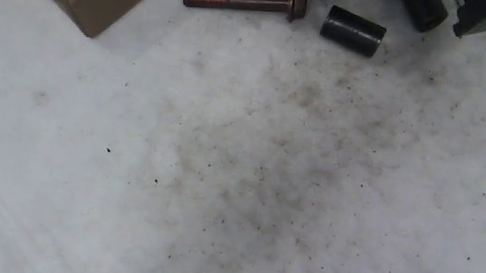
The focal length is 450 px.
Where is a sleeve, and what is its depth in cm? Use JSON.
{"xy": [352, 31], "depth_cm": 25.9}
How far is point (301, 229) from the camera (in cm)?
25.4
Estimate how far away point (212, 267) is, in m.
0.252
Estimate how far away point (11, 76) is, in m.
0.278
